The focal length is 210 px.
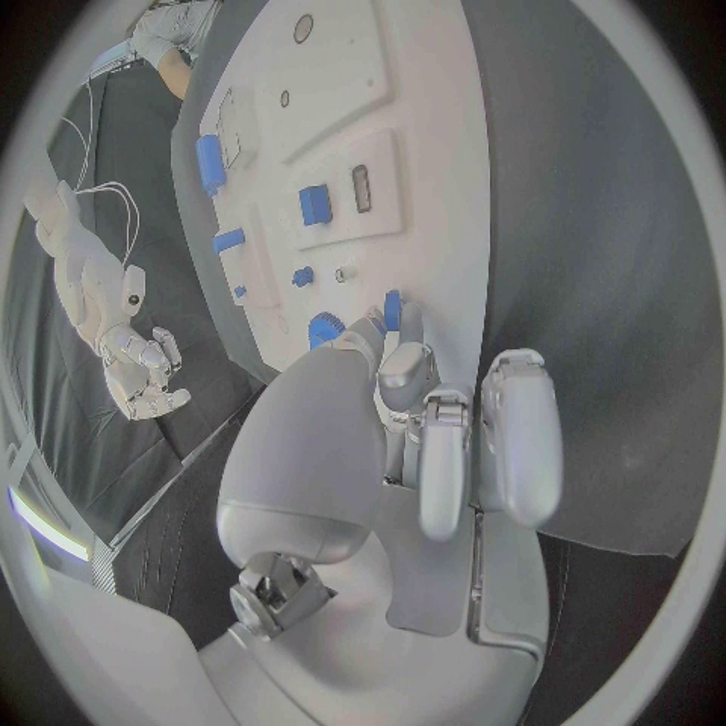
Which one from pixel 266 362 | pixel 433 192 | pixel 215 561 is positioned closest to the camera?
pixel 433 192

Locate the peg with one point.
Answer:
[392, 310]

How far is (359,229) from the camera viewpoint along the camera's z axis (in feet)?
0.425

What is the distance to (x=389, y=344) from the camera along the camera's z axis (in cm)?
16.9

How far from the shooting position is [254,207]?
18.9 centimetres

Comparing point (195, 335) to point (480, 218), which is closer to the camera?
point (480, 218)

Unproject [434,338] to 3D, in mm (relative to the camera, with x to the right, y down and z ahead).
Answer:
(49, -16, 141)

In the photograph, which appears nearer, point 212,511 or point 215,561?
point 215,561

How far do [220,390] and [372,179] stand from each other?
1406mm

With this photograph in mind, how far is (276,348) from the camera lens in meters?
0.316

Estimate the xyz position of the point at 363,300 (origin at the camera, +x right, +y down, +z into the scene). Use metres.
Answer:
(-0.002, -0.044, 0.165)

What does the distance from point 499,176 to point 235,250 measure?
0.305 meters

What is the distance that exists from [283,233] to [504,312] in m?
0.201

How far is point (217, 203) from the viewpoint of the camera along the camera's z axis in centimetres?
24.0

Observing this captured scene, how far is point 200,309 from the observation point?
83.0 cm

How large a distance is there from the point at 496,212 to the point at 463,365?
0.083m

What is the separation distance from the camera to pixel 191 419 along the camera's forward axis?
968mm

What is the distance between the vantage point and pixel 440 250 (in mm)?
111
